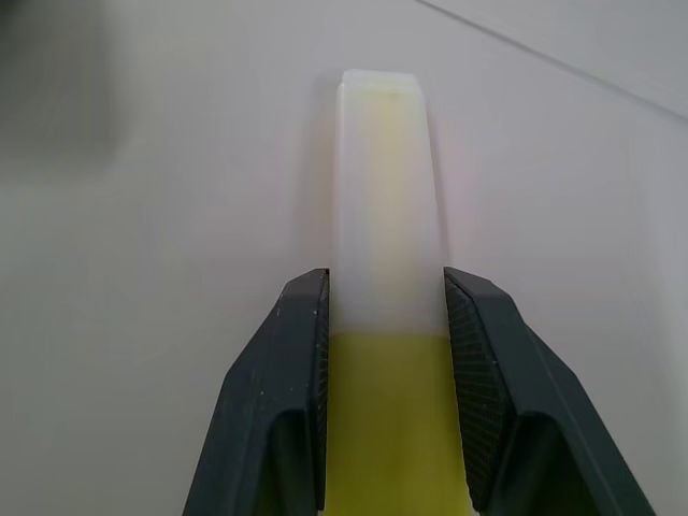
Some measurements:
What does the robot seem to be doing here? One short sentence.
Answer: It seems to be gripping or about to grip a long, narrow object between its two jaws.
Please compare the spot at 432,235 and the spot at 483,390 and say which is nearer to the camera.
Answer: The spot at 483,390.
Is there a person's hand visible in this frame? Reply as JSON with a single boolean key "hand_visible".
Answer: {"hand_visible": false}
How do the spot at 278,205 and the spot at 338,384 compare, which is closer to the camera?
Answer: The spot at 338,384.
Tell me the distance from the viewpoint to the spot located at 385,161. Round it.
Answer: 0.10 m.
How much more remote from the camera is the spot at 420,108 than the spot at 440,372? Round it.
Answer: 0.03 m.
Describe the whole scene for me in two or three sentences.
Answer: Two dark gripper jaws come up from the bottom of the frame on either side of a long, narrow object with a translucent whitish far part and a yellow-green near part. Behind it is a plain pale surface with a thin dark line crossing the upper right. There's a blurry dark shadow or shape in the upper left corner.
